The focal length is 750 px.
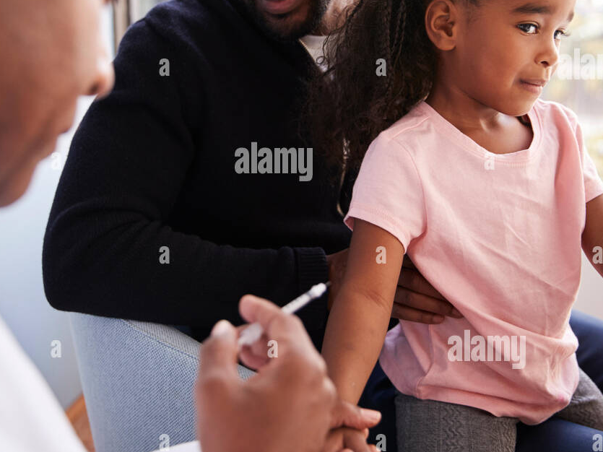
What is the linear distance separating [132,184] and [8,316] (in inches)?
18.1

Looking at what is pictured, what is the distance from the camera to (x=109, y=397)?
1056 millimetres

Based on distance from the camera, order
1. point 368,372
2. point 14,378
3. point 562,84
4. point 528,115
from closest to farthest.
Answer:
point 14,378
point 368,372
point 528,115
point 562,84

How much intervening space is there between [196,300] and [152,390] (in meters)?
0.13

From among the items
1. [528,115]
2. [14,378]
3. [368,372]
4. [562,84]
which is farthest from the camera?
[562,84]

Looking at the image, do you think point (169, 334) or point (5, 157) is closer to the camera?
point (5, 157)

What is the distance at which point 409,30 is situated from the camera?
39.5 inches

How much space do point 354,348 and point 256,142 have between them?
0.42m

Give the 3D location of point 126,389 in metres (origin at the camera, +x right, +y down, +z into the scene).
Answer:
(-0.24, 0.22, 1.03)

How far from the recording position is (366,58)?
105 centimetres

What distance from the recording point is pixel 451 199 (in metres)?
0.95

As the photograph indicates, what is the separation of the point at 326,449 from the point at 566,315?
0.46 meters

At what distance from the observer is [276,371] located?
51cm

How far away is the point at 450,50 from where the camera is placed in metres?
0.97

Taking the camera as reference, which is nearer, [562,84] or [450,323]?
[450,323]

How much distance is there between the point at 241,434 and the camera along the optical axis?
1.68ft

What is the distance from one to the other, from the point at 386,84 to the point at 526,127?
0.21 meters

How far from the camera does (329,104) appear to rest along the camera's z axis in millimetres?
1094

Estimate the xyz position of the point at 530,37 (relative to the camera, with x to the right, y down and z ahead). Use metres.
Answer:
(0.27, -0.23, 0.90)

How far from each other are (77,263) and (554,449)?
2.15 feet

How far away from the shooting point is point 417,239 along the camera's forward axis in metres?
0.96

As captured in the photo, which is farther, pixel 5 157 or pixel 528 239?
pixel 528 239

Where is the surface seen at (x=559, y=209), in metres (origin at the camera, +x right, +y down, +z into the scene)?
(0.35, -0.02, 1.02)
